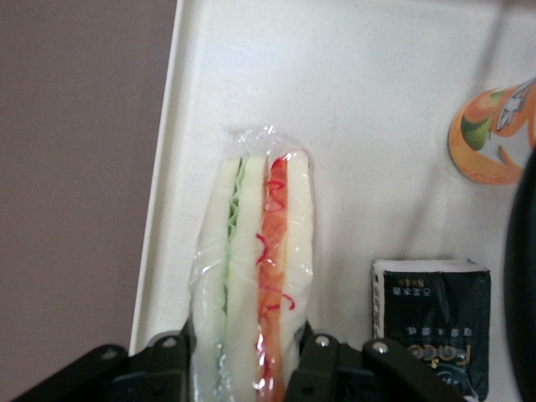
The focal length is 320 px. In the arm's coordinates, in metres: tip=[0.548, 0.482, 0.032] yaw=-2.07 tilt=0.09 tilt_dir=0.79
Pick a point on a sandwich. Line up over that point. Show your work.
Sandwich: at (252, 277)
Going straight down, the gripper lands at: (251, 312)
Offset right in the picture ≈ 0.005 m
Offset up in the picture ≈ 0.027 m
Picture right, in the arm's axes = (cos(yaw), sin(yaw)) = (cos(-2.07), sin(-2.07)) = (-0.479, -0.878)
Picture up, in the arm's axes = (-sin(yaw), cos(yaw)) = (0.878, -0.479)
Move = offset right · picture right + offset up · picture up = 0.005 · (-0.479, -0.878) + 0.027 · (0.878, -0.479) = (0.021, -0.017) m
Goal = tip + move = (0.548, 0.482) + (0.021, -0.017) = (0.569, 0.465) m
Length of the move = √(0.021² + (-0.017)²) = 0.027 m
Lined up before moving (within 0.02 m)? 0.027 ≥ 0.02, so no
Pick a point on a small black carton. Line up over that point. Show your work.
Small black carton: at (431, 314)
Going straight down, the gripper lands at: (251, 312)
Offset right in the picture ≈ 0.087 m
Offset up in the picture ≈ -0.003 m
Picture right, in the arm's axes = (cos(yaw), sin(yaw)) = (cos(-2.07), sin(-2.07)) = (-0.479, -0.878)
Picture up, in the arm's axes = (-sin(yaw), cos(yaw)) = (0.878, -0.479)
Move = offset right · picture right + offset up · picture up = 0.087 · (-0.479, -0.878) + (-0.003) · (0.878, -0.479) = (-0.044, -0.075) m
Goal = tip + move = (0.548, 0.482) + (-0.044, -0.075) = (0.504, 0.407) m
Length of the move = √((-0.044)² + (-0.075)²) = 0.087 m
Lined up before moving (within 0.02 m)? 0.087 ≥ 0.02, so no
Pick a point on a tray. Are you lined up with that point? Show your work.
Tray: at (377, 126)
Going straight down, the gripper lands at: (251, 312)
Offset right in the picture ≈ 0.067 m
Offset up in the picture ≈ 0.091 m
Picture right, in the arm's axes = (cos(yaw), sin(yaw)) = (cos(-2.07), sin(-2.07)) = (-0.479, -0.878)
Picture up, in the arm's axes = (-sin(yaw), cos(yaw)) = (0.878, -0.479)
Move = offset right · picture right + offset up · picture up = 0.067 · (-0.479, -0.878) + 0.091 · (0.878, -0.479) = (0.048, -0.102) m
Goal = tip + move = (0.548, 0.482) + (0.048, -0.102) = (0.596, 0.380) m
Length of the move = √(0.048² + (-0.102)²) = 0.113 m
Lined up (within 0.02 m)? 0.113 ≥ 0.02, so no
